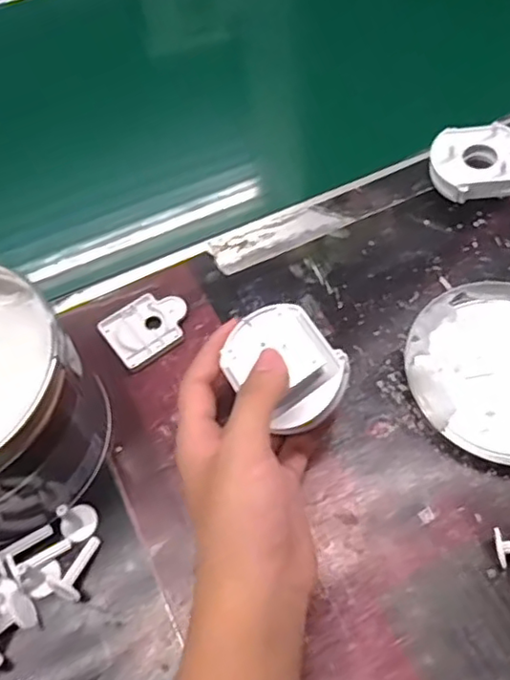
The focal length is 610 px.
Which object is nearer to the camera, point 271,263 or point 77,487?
point 77,487

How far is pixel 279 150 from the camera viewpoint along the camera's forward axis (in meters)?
1.043

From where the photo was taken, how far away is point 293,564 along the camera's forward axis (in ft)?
0.956

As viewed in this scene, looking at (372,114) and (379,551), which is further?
(372,114)

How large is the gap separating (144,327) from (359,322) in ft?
0.484

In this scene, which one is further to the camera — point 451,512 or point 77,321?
point 77,321

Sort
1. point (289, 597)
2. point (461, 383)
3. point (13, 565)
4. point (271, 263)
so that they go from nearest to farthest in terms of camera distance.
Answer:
point (289, 597) < point (13, 565) < point (461, 383) < point (271, 263)

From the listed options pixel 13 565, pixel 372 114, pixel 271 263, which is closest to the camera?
pixel 13 565

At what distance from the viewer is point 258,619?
0.272 m

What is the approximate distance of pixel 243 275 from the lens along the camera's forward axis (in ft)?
1.470

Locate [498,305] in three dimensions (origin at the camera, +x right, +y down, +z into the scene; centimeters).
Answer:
(17.1, -2.5, 42.0)

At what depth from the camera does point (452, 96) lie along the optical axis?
0.967 metres

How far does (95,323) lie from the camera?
1.403ft

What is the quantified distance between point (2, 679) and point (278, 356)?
8.62 inches

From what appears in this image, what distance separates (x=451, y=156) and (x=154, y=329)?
256mm

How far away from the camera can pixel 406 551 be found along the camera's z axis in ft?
1.145

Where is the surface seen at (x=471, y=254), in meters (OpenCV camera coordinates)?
(0.162, -0.064, 0.445)

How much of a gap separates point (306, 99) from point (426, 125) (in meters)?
0.209

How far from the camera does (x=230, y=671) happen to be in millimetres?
266

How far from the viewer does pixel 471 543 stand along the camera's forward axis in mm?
349

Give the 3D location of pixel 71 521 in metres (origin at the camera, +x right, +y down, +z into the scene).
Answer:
(-0.104, 0.103, 0.363)

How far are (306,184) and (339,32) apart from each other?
266 mm

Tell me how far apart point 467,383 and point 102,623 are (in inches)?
10.19
